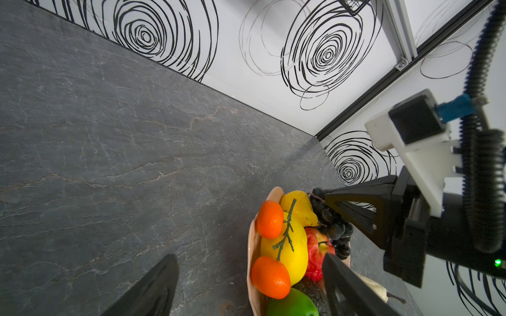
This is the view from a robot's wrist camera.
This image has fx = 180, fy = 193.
### Up or down, in the image from the gripper's camera, to point the fingers at the fruit bowl at [257, 297]?
(1) up
(2) down
2

### I'm aiming for the apple at [320, 247]: left or right from here?
(1) right
(2) left
1

### What forward advance puts the fingertips level with the apple at [320, 247]?
(1) 11 centimetres
(2) 6 centimetres
1

### Given the gripper's current pointing direction, how far ahead of the fingertips is the fruit bowl at [257, 297]?
(1) 8 centimetres
(2) 5 centimetres
2

